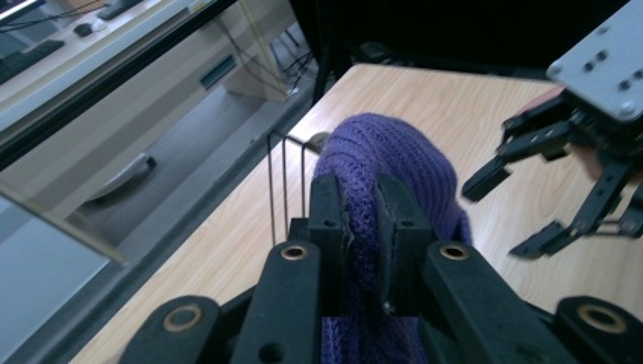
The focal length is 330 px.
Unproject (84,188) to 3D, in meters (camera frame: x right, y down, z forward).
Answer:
(-0.909, 0.025, 1.248)

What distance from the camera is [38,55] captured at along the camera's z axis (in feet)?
3.969

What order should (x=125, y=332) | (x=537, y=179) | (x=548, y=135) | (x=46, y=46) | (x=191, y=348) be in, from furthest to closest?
1. (x=46, y=46)
2. (x=125, y=332)
3. (x=537, y=179)
4. (x=548, y=135)
5. (x=191, y=348)

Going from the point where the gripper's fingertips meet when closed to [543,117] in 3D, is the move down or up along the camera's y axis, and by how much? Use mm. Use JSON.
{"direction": "up", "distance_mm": 56}

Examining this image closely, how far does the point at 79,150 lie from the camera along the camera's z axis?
119.7cm

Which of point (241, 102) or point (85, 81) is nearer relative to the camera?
point (85, 81)

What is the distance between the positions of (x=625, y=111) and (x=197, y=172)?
1.684 m

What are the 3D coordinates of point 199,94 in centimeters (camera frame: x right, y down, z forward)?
(-55.0, -39.3, 147.4)

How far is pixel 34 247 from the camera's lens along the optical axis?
1160mm

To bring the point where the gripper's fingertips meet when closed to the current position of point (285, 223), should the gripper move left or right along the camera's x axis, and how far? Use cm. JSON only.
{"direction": "left", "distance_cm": 6.7}

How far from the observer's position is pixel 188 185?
5.296 feet

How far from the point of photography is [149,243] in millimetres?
1446

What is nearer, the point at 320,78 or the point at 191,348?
the point at 191,348

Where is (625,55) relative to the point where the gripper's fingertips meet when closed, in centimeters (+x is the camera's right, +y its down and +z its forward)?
(15.8, -7.7, 6.7)

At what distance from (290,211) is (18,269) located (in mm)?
1206

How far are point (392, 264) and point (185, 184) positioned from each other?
1.701 m

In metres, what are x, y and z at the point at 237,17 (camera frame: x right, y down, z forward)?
(-0.387, -0.754, 1.497)

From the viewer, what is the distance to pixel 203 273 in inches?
20.01

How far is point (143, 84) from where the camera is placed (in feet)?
4.219

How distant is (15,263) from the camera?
113.1cm

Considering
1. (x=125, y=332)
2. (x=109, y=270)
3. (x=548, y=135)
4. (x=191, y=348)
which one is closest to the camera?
(x=191, y=348)

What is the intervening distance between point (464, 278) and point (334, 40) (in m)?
1.585

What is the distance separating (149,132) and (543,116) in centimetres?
143.1

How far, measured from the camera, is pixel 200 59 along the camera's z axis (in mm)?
1427

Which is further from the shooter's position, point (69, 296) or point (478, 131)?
point (69, 296)

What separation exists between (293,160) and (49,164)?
1043 mm

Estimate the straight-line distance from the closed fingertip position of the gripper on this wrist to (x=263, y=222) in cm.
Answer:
44.2
